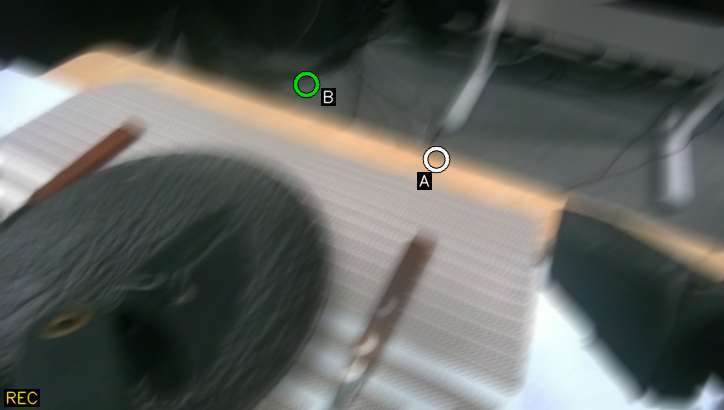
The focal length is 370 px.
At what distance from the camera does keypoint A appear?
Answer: about 0.365m
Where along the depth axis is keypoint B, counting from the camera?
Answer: about 1.532m
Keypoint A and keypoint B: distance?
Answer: about 1.288m
